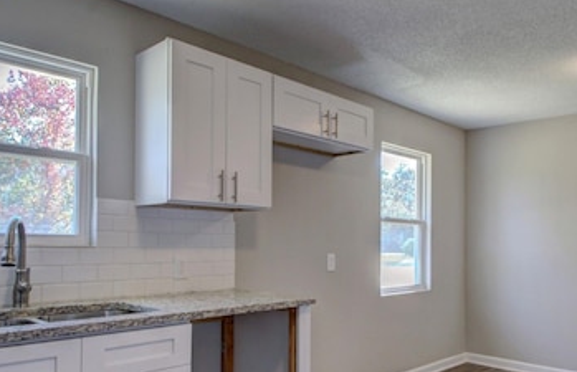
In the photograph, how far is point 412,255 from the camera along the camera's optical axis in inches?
180

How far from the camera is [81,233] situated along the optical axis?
2522 mm

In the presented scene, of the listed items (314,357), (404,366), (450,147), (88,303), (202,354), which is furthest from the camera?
(450,147)

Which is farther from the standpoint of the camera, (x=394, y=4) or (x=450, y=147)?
(x=450, y=147)

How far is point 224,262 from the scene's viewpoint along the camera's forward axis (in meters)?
3.00

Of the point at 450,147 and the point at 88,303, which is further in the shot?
the point at 450,147

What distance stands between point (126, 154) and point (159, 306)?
32.6 inches

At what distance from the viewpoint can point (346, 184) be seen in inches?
152

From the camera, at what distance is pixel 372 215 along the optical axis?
408 cm

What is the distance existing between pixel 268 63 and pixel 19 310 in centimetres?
207

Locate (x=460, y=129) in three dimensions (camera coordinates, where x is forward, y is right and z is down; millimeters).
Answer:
(5163, 1703, -541)

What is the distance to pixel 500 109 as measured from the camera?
176 inches

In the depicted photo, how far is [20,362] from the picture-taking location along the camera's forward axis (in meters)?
1.65

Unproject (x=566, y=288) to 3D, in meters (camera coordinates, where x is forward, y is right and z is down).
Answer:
(4.41, 2.45, 0.91)

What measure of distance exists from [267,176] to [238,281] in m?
0.69

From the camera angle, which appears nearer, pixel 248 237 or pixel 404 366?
pixel 248 237

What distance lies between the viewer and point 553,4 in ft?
8.50

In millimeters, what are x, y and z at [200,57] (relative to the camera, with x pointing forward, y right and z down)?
(2625, -418, -611)

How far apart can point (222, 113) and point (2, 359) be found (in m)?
1.51

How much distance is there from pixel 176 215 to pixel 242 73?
82 centimetres

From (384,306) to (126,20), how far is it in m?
2.74

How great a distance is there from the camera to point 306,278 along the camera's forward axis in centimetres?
350

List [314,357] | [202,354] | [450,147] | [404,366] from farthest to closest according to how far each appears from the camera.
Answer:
[450,147] > [404,366] > [314,357] > [202,354]
